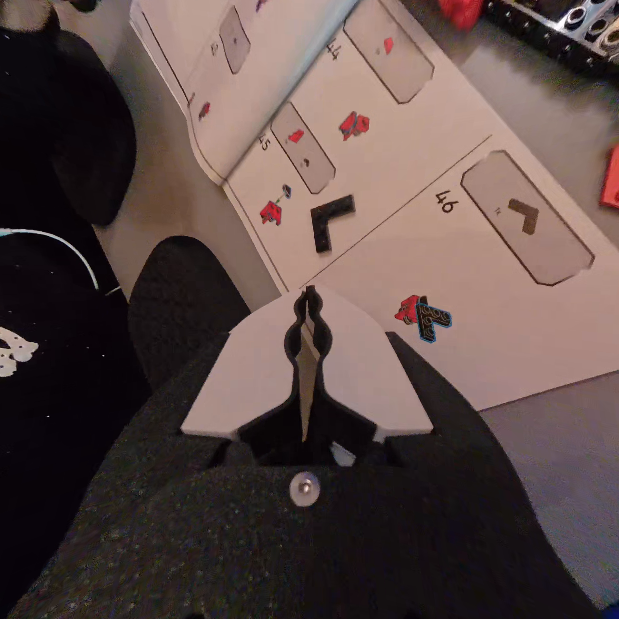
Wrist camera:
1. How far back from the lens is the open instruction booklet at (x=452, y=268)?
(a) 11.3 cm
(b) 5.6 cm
(a) 11.3 cm
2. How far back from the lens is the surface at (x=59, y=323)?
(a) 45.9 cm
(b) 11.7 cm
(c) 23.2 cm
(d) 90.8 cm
(c) 23.2 cm
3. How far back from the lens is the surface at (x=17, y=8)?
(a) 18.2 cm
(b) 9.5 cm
(a) 18.2 cm
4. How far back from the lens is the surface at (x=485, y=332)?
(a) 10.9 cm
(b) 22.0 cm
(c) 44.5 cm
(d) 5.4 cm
(a) 10.9 cm
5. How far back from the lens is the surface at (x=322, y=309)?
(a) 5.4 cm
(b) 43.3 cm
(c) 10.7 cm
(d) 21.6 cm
(c) 10.7 cm
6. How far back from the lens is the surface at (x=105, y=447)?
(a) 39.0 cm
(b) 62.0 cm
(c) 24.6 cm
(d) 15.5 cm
(c) 24.6 cm
